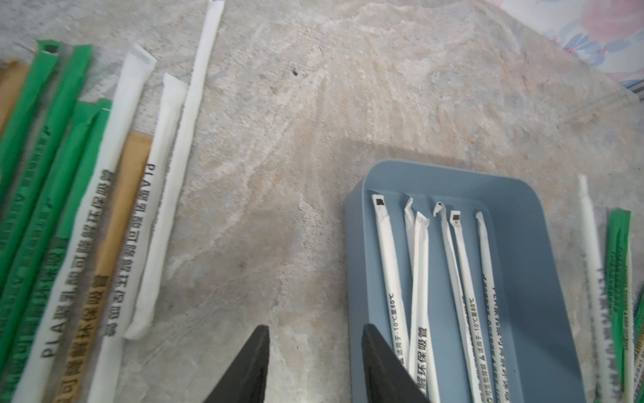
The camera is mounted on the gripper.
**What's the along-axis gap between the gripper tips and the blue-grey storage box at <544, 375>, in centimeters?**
approx. 4.4 cm

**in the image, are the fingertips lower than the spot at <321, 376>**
no

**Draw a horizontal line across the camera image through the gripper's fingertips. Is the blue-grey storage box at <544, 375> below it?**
yes

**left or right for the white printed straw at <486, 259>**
right

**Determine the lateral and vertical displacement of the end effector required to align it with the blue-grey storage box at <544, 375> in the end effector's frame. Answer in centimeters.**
right: 18.8 cm and down: 11.4 cm

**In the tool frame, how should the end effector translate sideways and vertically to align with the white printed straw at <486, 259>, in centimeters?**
right: 15.4 cm and down: 4.7 cm

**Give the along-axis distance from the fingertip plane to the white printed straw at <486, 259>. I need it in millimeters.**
approx. 100 mm

